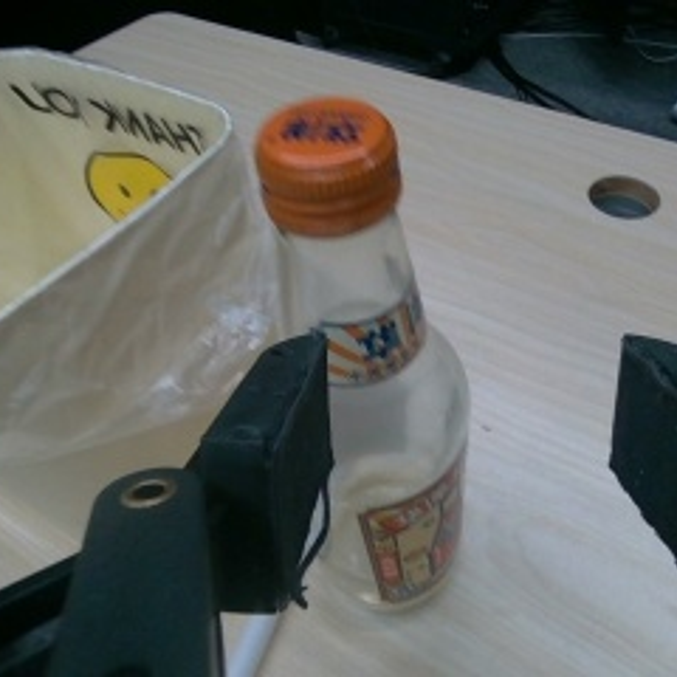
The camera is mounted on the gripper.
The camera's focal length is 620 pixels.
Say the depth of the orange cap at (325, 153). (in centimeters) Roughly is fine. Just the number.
11
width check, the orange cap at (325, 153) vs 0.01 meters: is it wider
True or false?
true
